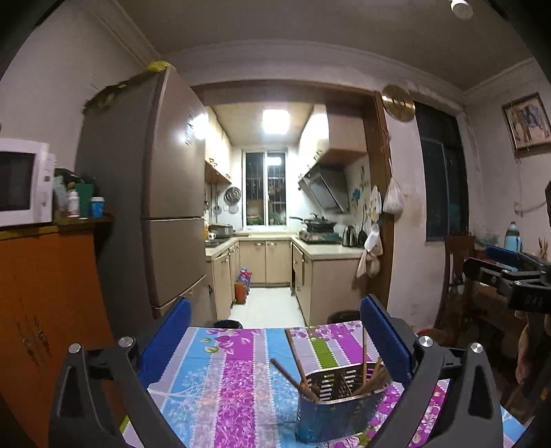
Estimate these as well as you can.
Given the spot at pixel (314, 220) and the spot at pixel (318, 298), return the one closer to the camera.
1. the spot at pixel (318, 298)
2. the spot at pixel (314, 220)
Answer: 1
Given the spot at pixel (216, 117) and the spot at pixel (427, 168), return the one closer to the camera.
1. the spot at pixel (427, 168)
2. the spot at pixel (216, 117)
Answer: 1
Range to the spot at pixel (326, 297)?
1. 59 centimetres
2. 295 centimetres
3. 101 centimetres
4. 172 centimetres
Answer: 4
